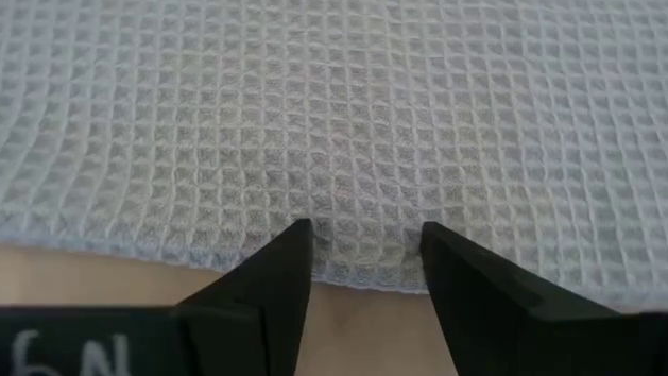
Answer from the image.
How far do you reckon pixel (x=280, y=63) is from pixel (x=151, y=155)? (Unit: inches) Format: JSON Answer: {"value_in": 2.1}
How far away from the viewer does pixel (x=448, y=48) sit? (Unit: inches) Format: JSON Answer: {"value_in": 5.1}
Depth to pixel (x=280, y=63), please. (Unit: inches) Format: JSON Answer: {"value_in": 4.9}
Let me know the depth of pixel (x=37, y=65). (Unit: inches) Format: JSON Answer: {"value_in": 4.6}
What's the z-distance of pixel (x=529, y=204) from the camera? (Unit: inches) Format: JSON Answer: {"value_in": 4.4}
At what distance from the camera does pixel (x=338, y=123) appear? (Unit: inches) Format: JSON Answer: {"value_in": 4.7}
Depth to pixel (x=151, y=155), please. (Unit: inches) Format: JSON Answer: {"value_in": 4.5}
